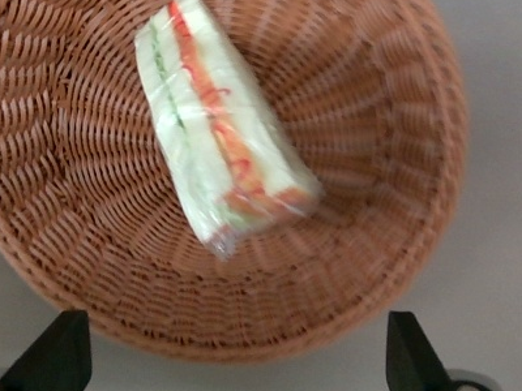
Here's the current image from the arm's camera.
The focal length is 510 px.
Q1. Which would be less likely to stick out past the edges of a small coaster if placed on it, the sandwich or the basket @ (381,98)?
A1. The sandwich

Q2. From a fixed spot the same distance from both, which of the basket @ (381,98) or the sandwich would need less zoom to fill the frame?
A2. The basket

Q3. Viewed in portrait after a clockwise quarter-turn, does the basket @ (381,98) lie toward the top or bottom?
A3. Bottom

